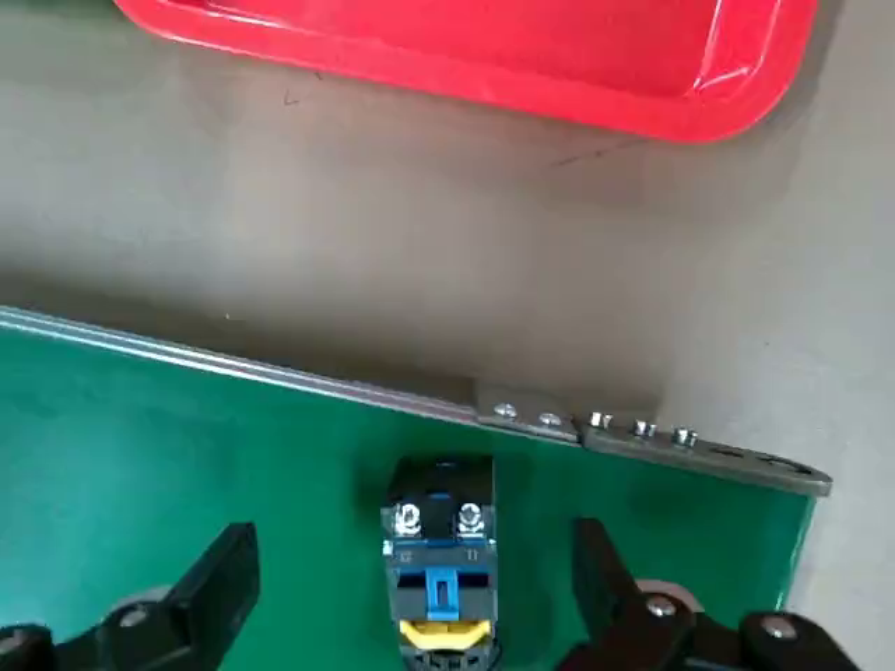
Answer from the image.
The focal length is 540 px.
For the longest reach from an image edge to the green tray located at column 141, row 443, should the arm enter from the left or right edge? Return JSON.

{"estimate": "right"}

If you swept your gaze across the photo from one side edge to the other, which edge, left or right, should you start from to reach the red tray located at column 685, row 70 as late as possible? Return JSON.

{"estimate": "left"}

